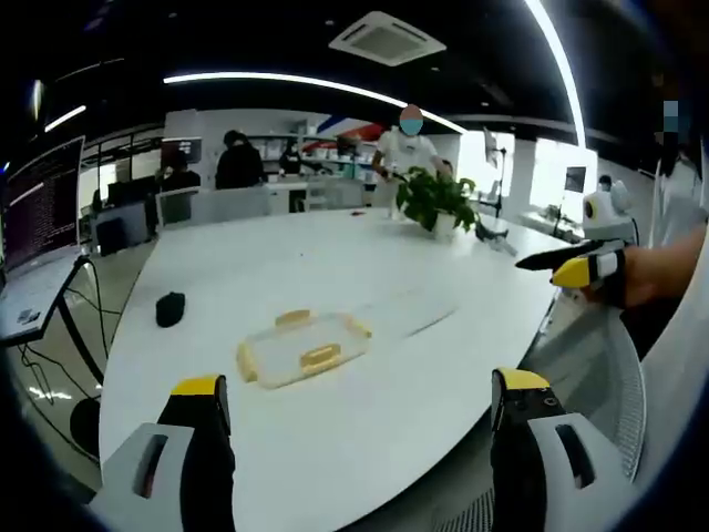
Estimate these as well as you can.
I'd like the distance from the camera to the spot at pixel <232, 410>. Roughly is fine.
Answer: Around 21 cm.
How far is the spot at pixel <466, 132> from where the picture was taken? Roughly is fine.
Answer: Around 486 cm.
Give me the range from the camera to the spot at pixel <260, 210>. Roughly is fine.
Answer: Around 114 cm.
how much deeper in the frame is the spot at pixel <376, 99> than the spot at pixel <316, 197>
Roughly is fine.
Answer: Around 154 cm.
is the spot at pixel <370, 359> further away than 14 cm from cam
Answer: Yes.
